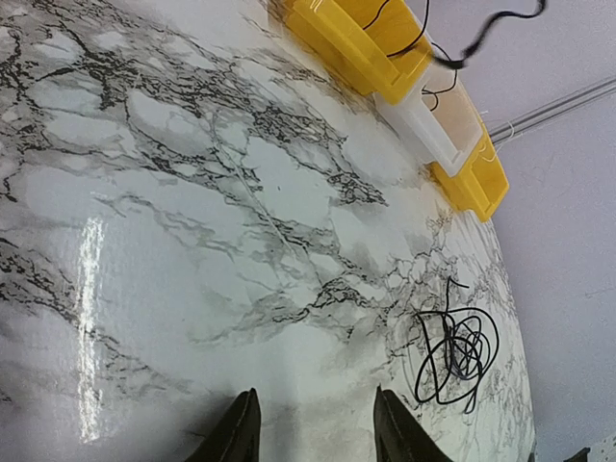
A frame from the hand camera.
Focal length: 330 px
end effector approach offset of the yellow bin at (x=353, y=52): 20 cm
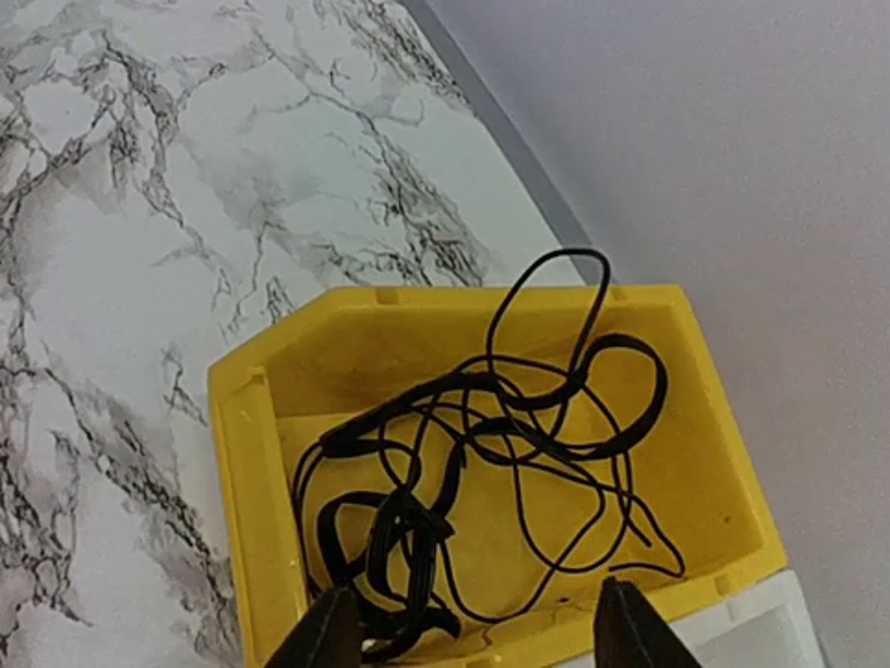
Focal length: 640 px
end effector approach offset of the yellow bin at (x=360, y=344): 12 cm
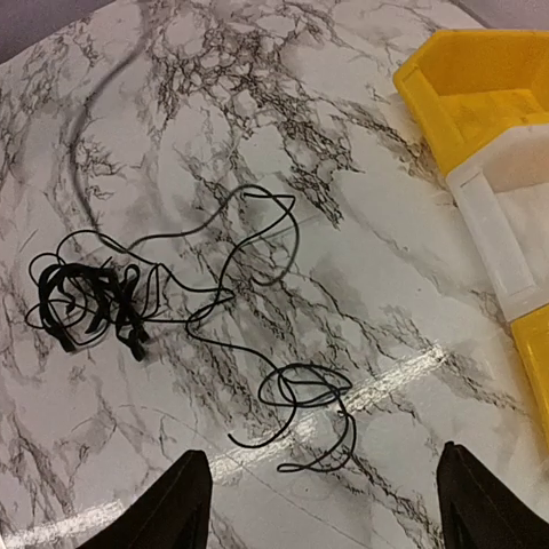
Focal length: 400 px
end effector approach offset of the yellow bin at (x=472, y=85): 33 cm
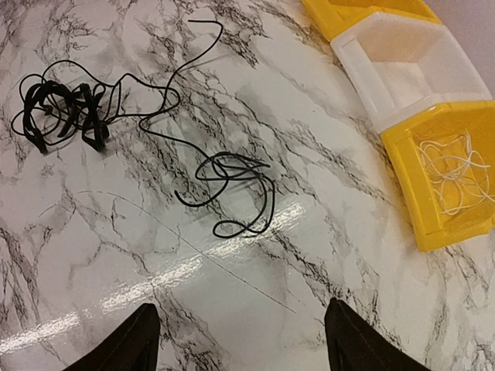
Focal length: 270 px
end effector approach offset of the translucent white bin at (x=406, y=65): 28 cm
